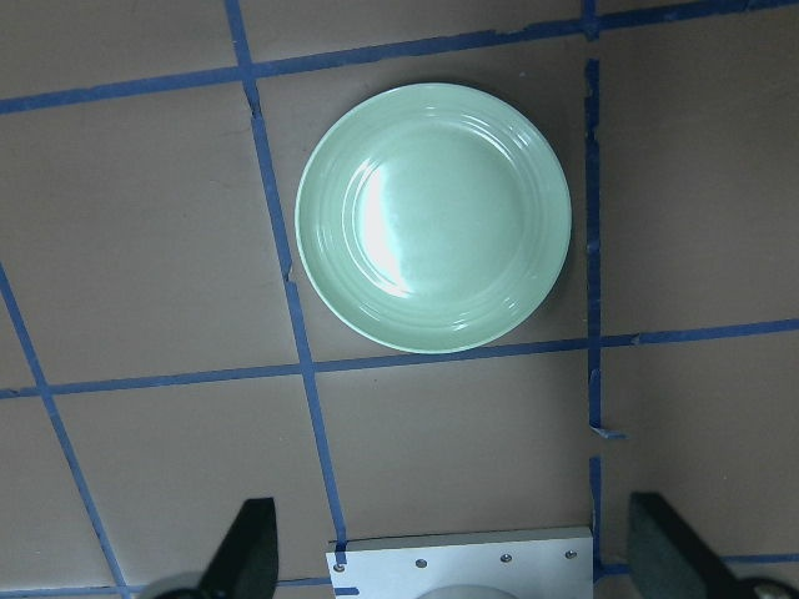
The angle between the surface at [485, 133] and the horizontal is 15 deg.
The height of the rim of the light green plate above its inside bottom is 1 centimetre.
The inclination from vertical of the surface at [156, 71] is 90 deg.
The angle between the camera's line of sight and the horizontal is 69 deg.
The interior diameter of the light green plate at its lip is 19 centimetres.
